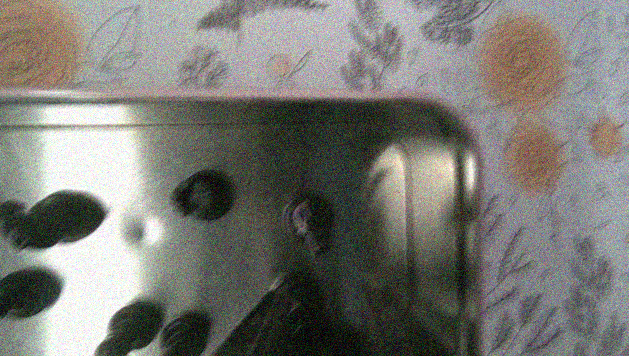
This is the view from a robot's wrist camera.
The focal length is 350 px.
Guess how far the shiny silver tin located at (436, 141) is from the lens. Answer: 0.134 metres
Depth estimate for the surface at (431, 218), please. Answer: 0.138 metres
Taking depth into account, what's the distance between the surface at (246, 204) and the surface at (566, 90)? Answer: 0.147 metres
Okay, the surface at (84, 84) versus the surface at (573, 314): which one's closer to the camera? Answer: the surface at (84, 84)
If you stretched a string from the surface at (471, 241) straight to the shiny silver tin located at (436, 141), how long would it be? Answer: 0.045 metres
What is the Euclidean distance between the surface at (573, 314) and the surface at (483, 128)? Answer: 0.095 metres
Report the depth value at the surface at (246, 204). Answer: 0.130 metres
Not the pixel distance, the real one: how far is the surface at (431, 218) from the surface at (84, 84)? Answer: 0.139 metres
